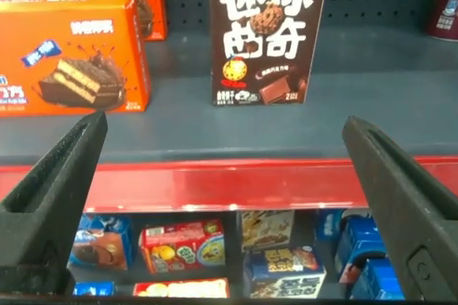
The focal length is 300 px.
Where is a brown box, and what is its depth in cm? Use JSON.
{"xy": [266, 1], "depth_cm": 23.6}
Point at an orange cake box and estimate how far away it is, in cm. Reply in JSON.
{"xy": [43, 55], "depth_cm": 27.1}
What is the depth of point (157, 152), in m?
0.254
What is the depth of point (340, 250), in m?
0.595
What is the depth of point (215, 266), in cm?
61.6
